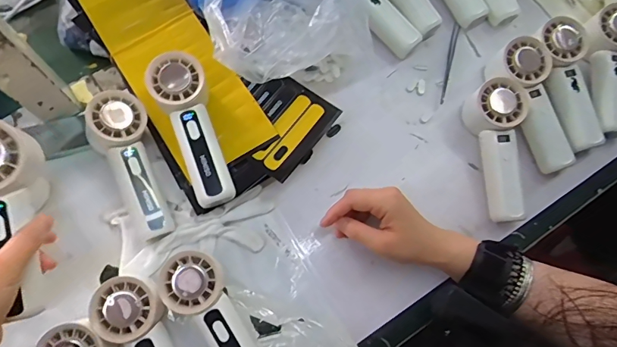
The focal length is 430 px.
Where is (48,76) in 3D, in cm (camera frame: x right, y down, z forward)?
(-26.2, -9.7, 43.4)

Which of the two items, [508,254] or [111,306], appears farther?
[508,254]

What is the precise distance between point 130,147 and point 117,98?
53mm

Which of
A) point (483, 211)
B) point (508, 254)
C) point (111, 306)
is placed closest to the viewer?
point (111, 306)

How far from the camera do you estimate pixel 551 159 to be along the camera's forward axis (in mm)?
523

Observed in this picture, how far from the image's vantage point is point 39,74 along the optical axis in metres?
0.42

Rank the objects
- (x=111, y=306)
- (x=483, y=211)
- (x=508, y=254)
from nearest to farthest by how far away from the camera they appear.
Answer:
(x=111, y=306)
(x=508, y=254)
(x=483, y=211)

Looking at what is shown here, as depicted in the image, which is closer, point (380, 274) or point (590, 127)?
point (380, 274)

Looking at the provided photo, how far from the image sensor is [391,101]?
20.98 inches

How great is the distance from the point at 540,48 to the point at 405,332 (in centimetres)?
37.8

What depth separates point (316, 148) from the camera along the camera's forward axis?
19.96 inches

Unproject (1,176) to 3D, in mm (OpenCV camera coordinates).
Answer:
(-238, 3, 334)

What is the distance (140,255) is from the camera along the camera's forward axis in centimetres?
44.4

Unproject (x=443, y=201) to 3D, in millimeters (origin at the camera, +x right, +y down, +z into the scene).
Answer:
(159, 33, 508)

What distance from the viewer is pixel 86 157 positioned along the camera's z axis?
0.48 m

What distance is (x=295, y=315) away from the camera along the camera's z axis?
451mm

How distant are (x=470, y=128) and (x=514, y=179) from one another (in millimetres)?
85

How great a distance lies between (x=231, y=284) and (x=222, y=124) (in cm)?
17.4

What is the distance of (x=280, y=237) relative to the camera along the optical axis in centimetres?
47.3

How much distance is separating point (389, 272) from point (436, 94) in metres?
0.23

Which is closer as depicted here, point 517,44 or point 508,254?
point 508,254

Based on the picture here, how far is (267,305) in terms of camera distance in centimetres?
45.1

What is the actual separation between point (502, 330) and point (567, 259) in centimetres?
79.3
